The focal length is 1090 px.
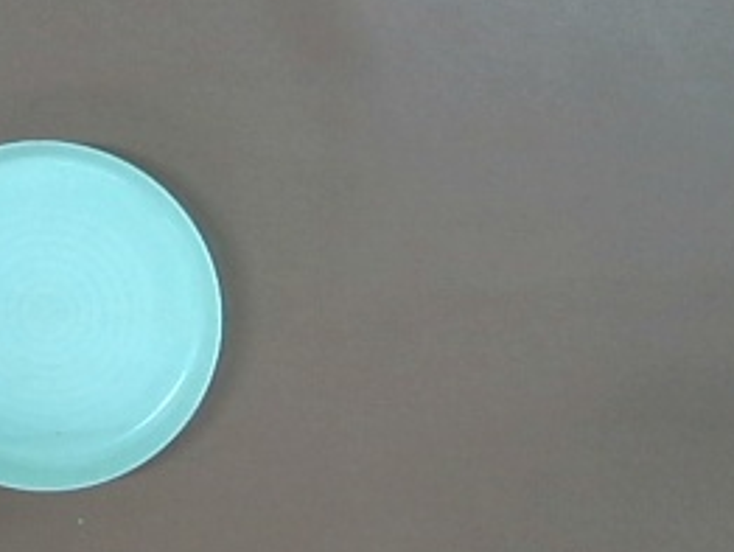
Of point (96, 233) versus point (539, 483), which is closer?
point (96, 233)

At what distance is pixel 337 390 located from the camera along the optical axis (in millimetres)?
592

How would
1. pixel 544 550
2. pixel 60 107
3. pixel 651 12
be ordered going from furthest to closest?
pixel 544 550 → pixel 651 12 → pixel 60 107

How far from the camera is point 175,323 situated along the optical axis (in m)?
0.570

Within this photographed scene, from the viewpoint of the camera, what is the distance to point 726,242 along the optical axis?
0.609 metres

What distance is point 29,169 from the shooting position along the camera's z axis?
21.46 inches

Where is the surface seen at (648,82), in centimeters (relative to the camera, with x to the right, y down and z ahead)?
(14.4, -10.2, 58.9)

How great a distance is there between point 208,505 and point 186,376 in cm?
7.5

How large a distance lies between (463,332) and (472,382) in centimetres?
2.8

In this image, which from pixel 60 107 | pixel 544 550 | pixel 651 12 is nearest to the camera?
pixel 60 107

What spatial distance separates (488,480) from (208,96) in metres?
0.257

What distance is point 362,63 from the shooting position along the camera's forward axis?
565 millimetres

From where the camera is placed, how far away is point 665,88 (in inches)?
23.25

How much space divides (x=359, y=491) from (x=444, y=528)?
0.167ft

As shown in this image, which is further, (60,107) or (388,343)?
(388,343)

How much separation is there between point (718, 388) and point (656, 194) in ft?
0.366

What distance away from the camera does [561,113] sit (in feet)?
1.919

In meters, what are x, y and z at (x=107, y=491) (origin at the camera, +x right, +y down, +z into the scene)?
(-0.141, 0.117, 0.583)

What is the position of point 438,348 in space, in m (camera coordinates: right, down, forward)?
(0.036, 0.038, 0.597)

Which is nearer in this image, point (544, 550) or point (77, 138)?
point (77, 138)

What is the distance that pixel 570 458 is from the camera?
2.028 feet

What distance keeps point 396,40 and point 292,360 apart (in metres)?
0.177

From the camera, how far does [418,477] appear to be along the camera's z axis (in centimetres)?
60.7
